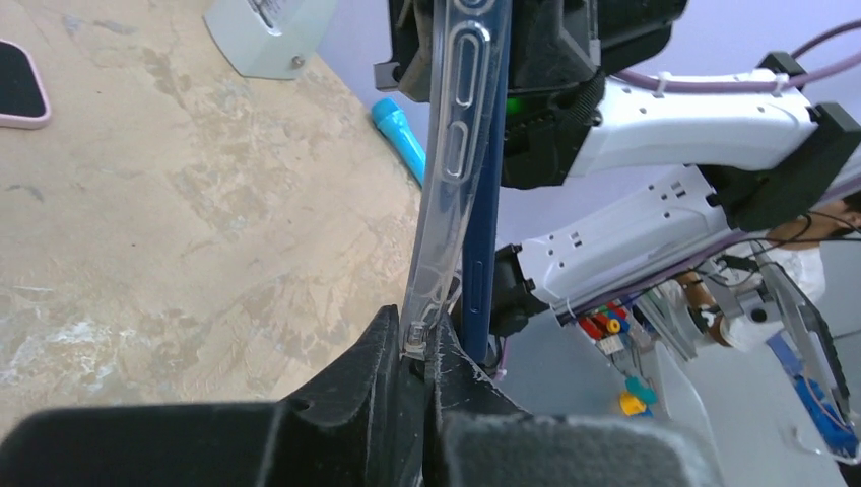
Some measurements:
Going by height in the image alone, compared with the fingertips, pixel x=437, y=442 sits lower.
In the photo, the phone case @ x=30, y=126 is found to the left of the gripper.
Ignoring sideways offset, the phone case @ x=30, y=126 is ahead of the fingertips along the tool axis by 20.2 centimetres.
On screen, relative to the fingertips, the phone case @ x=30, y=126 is higher.
